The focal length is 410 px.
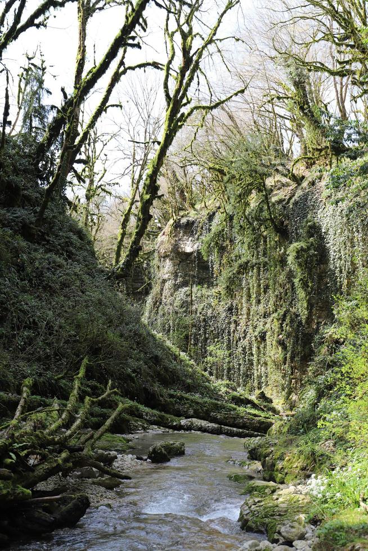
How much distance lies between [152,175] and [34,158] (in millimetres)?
4271

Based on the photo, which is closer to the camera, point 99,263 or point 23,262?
point 23,262

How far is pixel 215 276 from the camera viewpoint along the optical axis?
2156cm

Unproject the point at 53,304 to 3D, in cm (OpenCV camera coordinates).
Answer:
(-311, 69, 970)

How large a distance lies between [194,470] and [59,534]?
3383 millimetres

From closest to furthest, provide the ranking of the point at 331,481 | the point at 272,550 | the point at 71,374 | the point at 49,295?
the point at 272,550 < the point at 331,481 < the point at 71,374 < the point at 49,295

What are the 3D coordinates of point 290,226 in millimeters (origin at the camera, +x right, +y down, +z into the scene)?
(4312, -2001, 16531)

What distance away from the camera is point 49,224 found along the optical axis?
531 inches

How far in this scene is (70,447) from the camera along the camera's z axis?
4480 mm

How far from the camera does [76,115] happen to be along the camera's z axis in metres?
13.9

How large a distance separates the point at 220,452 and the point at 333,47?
1674 cm

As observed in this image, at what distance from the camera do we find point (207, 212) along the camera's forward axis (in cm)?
2262

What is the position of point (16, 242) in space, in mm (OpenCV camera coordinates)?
(-4375, -872, 10594)

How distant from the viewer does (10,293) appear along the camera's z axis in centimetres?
855

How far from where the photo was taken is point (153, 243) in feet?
88.8

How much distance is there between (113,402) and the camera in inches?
368

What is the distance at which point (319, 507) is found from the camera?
157 inches

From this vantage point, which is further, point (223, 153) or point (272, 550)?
point (223, 153)

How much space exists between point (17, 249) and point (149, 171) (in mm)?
6132

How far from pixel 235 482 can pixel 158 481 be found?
1.18 metres

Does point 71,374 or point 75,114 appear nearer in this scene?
point 71,374

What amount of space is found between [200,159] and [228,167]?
4.37m

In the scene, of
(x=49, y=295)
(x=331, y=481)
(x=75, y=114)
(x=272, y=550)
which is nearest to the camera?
(x=272, y=550)
